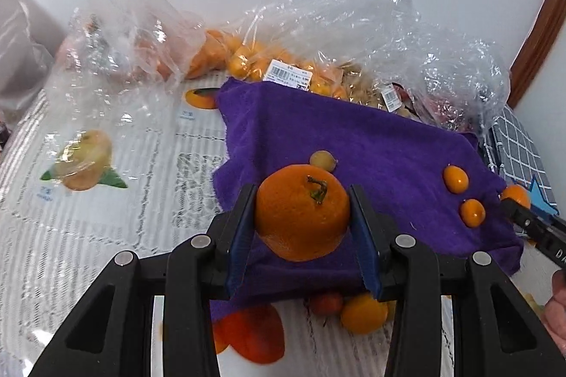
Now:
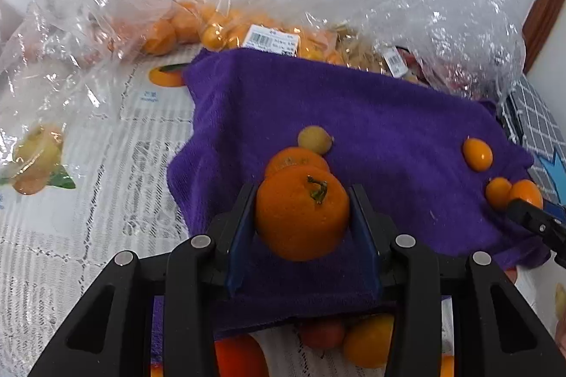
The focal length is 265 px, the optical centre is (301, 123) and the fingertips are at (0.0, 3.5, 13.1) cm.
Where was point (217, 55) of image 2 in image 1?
[245, 86]
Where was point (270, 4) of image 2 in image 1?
[289, 41]
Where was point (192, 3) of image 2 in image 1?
[220, 34]
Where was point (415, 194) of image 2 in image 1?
[399, 208]
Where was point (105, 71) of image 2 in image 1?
[148, 89]
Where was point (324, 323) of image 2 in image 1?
[327, 295]
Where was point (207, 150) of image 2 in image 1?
[247, 164]
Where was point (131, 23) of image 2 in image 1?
[171, 50]
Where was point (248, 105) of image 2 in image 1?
[273, 130]
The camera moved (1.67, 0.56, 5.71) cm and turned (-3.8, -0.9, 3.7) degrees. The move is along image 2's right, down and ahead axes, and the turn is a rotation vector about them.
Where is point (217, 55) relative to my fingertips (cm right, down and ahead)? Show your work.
Match in image 1: (245, 86)
Lens distortion: too large to triangulate
Depth by eye ≈ 22.1 cm
Right of the camera ≈ -7.5 cm
Down from the camera ≈ -6.0 cm
From the fingertips = (right, down, depth) - fingertips = (-7.5, -6.0, 22.1) - (0.0, 3.5, 13.1) = (-7.5, -9.5, 9.0) cm
If I closed now, would that point be between the fingertips? no
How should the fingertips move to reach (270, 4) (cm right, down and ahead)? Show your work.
Match in image 1: (289, 41)
Lens distortion: too large to triangulate
Depth by eye ≈ 28.7 cm
Right of the camera ≈ -3.6 cm
Down from the camera ≈ -14.0 cm
From the fingertips = (right, down, depth) - fingertips = (-3.6, -14.0, 28.7) - (0.0, 3.5, 13.1) = (-3.6, -17.5, 15.6) cm
If I closed now, would that point be between the fingertips? no
